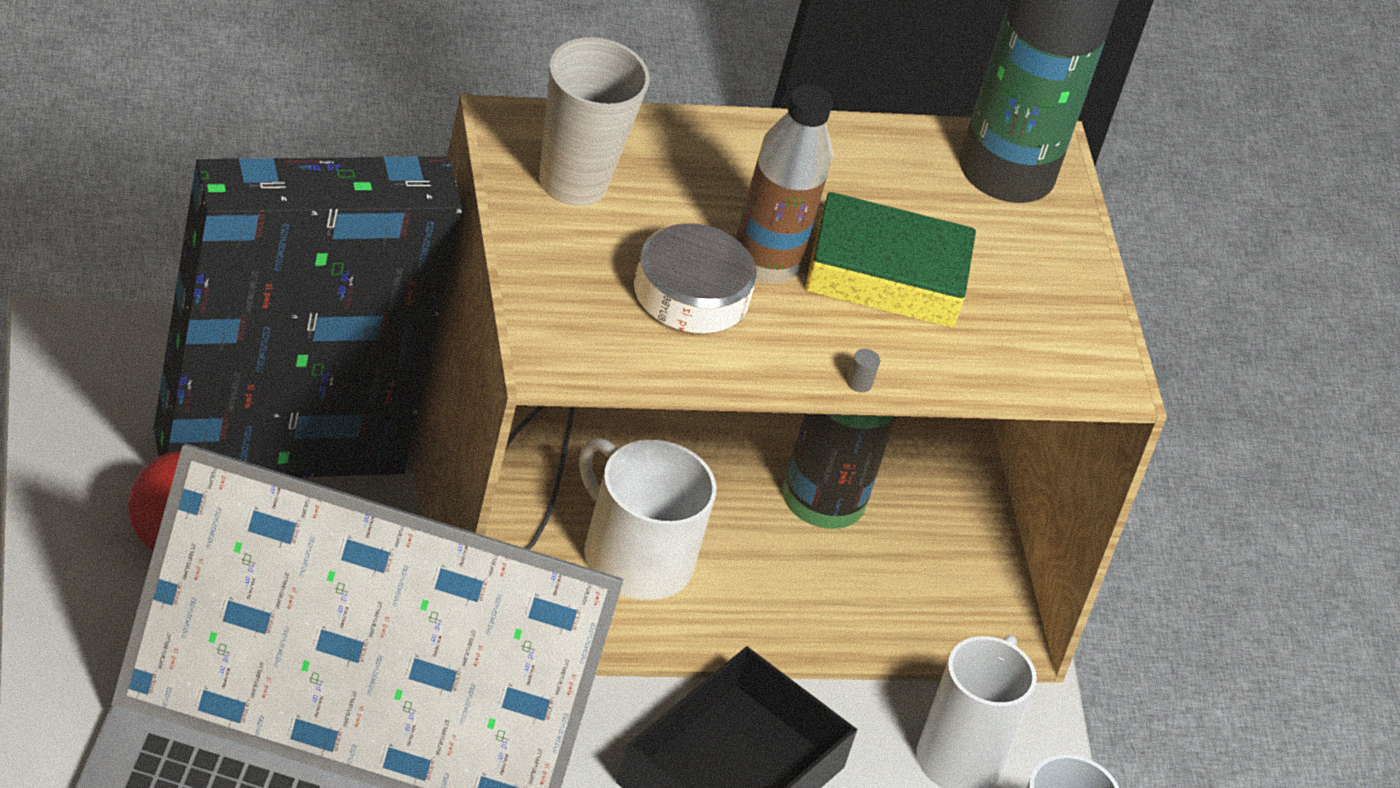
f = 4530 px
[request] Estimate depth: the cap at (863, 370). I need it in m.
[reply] 3.22m
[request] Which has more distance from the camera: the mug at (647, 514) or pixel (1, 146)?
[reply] pixel (1, 146)
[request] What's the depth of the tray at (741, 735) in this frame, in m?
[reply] 3.39m
